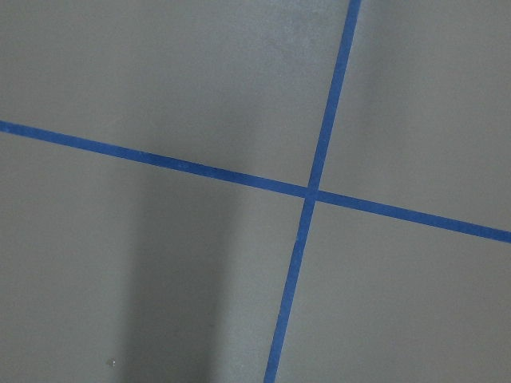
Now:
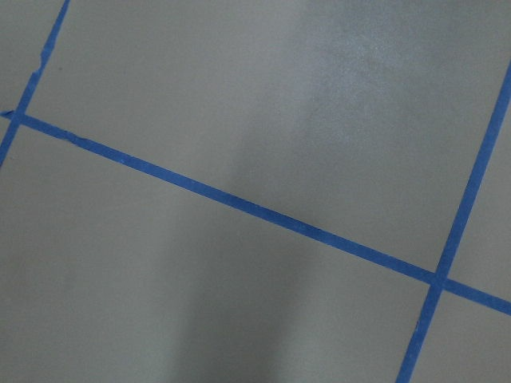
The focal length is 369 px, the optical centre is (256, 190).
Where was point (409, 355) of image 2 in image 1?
[293, 261]
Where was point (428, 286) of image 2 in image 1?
[303, 199]
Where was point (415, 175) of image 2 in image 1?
[280, 103]
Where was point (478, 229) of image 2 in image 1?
[340, 143]
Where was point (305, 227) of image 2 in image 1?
[189, 165]
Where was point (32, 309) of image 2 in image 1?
out of view
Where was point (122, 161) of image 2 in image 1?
[10, 130]
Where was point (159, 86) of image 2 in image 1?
[32, 52]
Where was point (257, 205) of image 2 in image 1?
[143, 152]
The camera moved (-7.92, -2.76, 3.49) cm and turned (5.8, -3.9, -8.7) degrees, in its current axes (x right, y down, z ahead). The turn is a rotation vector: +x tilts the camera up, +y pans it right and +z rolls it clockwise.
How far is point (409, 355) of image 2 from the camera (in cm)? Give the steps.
Match in image 1: (293, 261)
Lens distortion: small
Corrected for the turn = (293, 261) rotated by (-5.8, 3.9, 8.7) degrees = (305, 308)
Disparity in x = 305 - 409 = -104 px
Pixels from centre = 305 - 256 = 49 px
Depth = (focal length × move right - pixels from centre × move ahead) / disparity = (369 × (-7.92) - 49 × 3.49) / (-104) = (-2922.48 - 171.01) / (-104) = -3093.49 / (-104) = 29.7 cm
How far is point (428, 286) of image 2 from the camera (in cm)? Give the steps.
Match in image 1: (303, 199)
Lens distortion: small
Corrected for the turn = (303, 199) rotated by (-5.8, 3.9, 8.7) degrees = (324, 246)
Disparity in x = 324 - 428 = -104 px
Pixels from centre = 324 - 256 = 68 px
Depth = (focal length × move right - pixels from centre × move ahead) / disparity = (369 × (-7.92) - 68 × 3.49) / (-104) = (-2922.48 - 237.32) / (-104) = -3159.8 / (-104) = 30.4 cm
